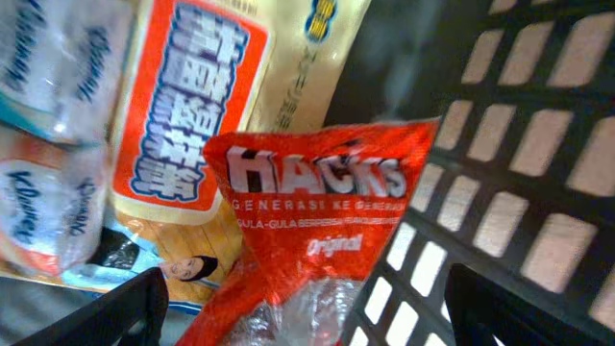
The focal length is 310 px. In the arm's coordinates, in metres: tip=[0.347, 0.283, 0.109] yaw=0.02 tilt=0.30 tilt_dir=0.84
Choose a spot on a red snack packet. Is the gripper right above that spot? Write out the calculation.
Red snack packet: pixel (317, 187)
Where the gripper would land: (293, 247)
Offset right in the picture ≈ 0.011 m
Offset up in the picture ≈ 0.021 m
Picture right, in the arm's axes = (cos(yaw), sin(yaw)) = (cos(0.02), sin(0.02)) = (1.000, 0.020)
Picture up, in the arm's axes = (-sin(yaw), cos(yaw)) = (-0.020, 1.000)
Move = offset right × picture right + offset up × picture up = 0.011 × (1.000, 0.020) + 0.021 × (-0.020, 1.000) = (0.011, 0.021) m
New position = tip + move = (0.347, 0.283) + (0.011, 0.021) = (0.358, 0.304) m
Distance to move = √(0.011² + 0.021²) = 0.024 m
Lined up (within 0.02 m)? 0.024 ≥ 0.02, so no
